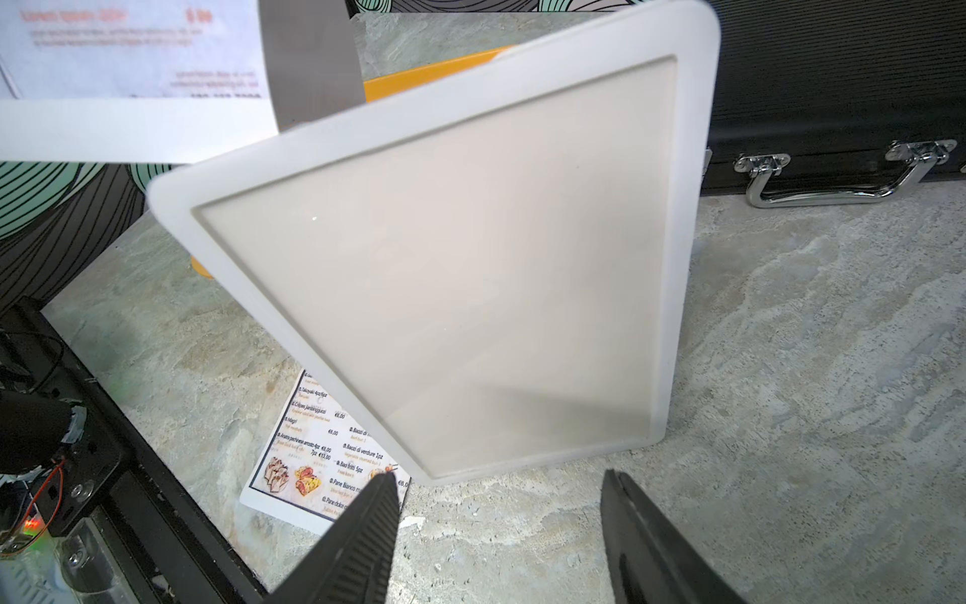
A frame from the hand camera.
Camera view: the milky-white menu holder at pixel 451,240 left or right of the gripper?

left

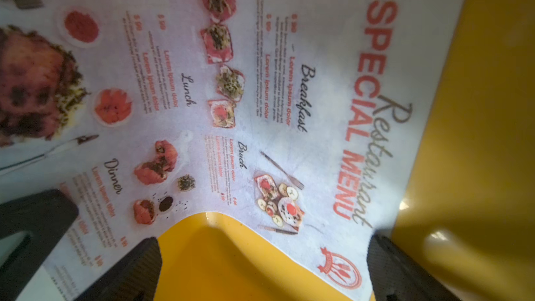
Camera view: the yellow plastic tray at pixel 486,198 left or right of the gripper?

right

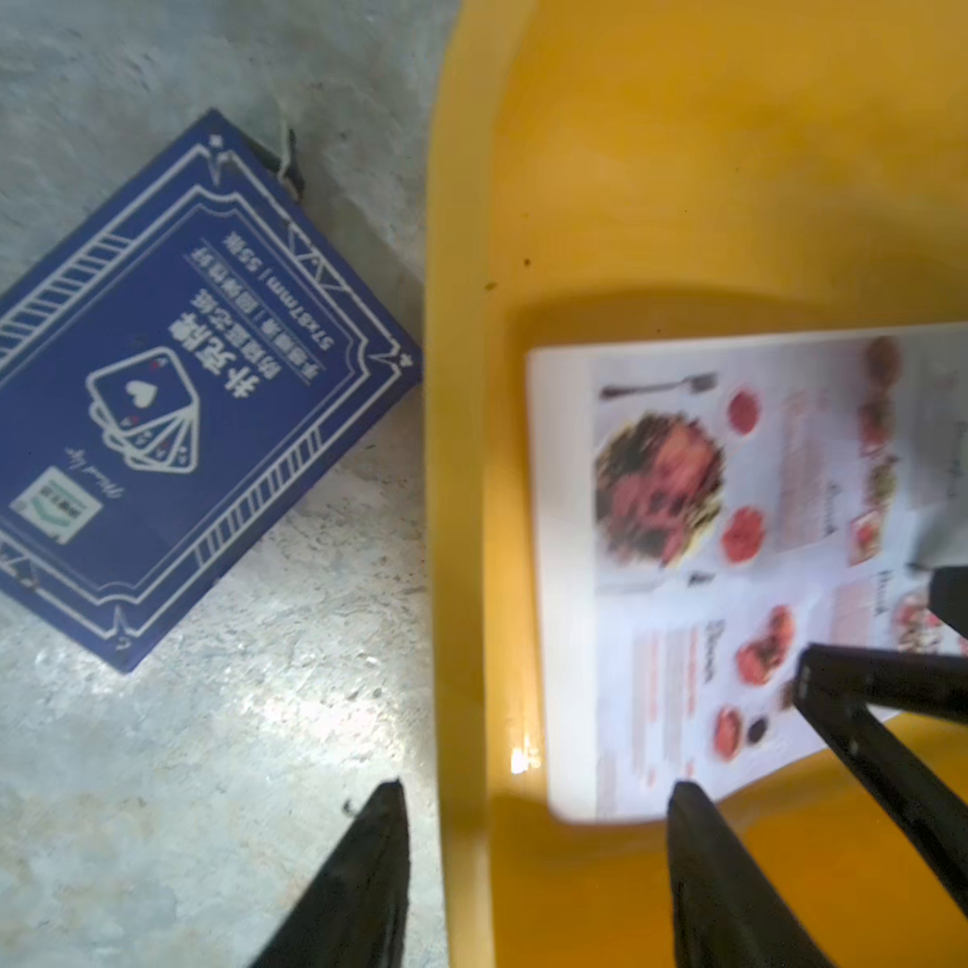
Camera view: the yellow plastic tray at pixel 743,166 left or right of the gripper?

right

